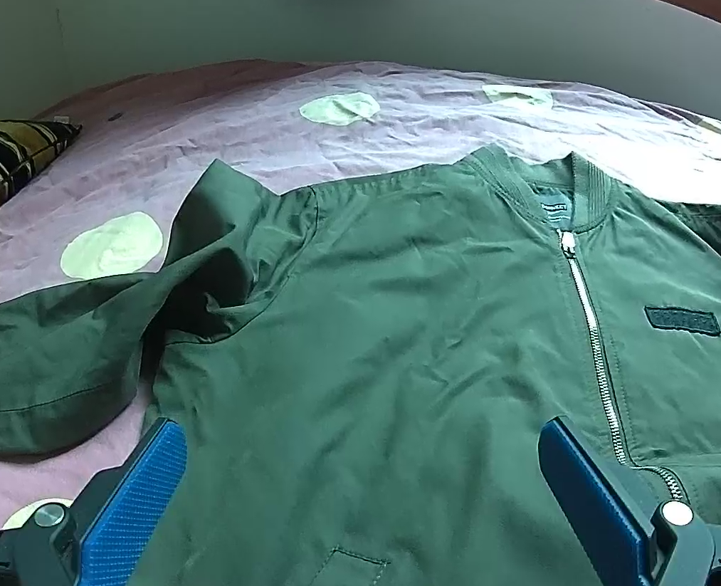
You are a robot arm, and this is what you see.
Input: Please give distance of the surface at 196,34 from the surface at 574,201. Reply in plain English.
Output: They're about 83.6 cm apart.
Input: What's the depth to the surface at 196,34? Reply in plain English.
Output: Somewhere near 77.6 cm.
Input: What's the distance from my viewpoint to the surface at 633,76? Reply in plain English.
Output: That's 65.6 cm.
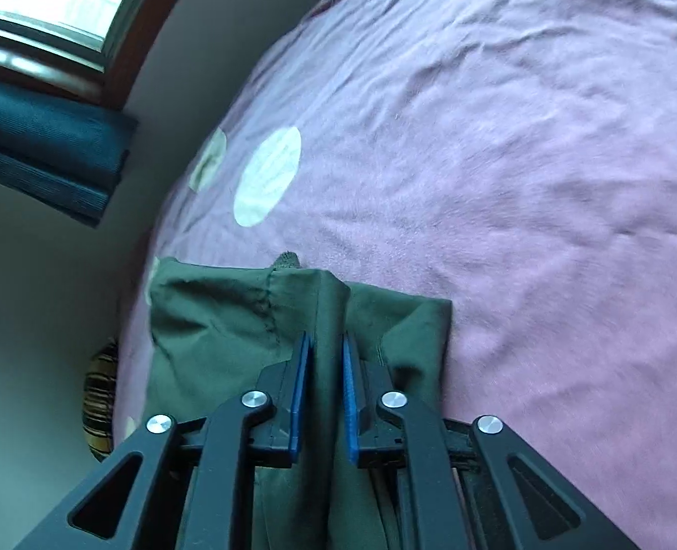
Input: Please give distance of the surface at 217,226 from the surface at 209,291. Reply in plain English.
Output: They're about 18.7 cm apart.
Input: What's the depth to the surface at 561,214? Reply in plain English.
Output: Somewhere near 8.9 cm.
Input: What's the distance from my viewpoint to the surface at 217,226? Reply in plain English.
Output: That's 31.8 cm.
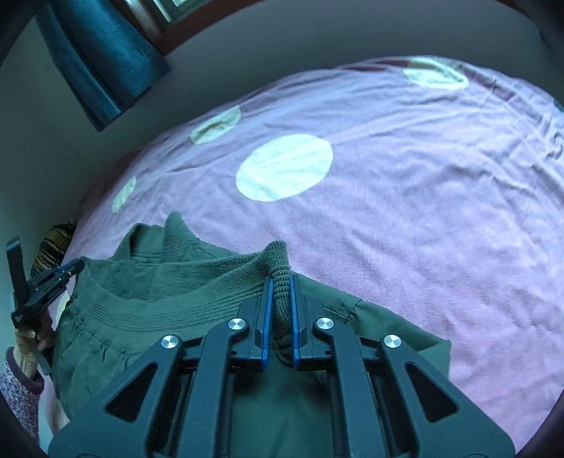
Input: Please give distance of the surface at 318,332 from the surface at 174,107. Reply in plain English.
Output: They're about 69.8 cm apart.
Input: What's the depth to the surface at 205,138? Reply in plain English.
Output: Somewhere near 32.7 cm.
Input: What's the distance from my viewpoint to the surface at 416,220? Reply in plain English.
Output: That's 13.2 cm.
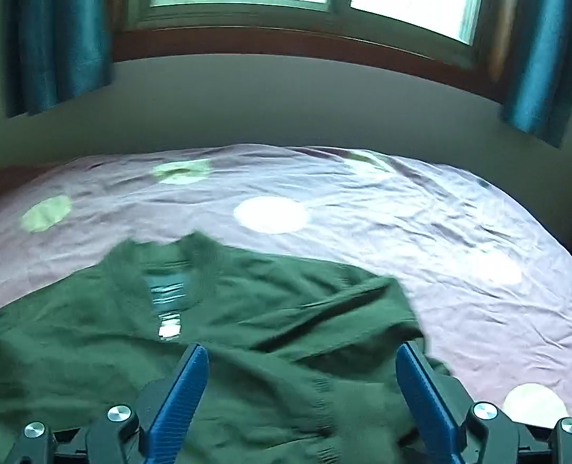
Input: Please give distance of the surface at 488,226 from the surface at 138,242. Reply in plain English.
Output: They're about 61.4 cm apart.
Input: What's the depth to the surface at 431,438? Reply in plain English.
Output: Somewhere near 6.9 cm.
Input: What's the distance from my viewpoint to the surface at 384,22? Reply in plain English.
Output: That's 75.5 cm.
